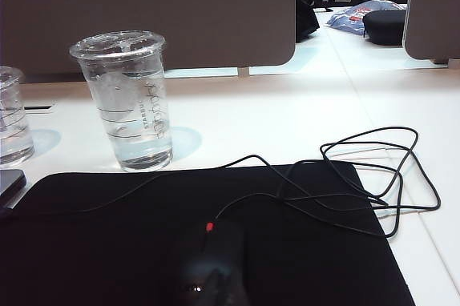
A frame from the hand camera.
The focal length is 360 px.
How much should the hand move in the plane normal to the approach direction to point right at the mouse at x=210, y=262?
29 mm to the left / 124 mm down

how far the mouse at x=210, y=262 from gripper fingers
170 mm

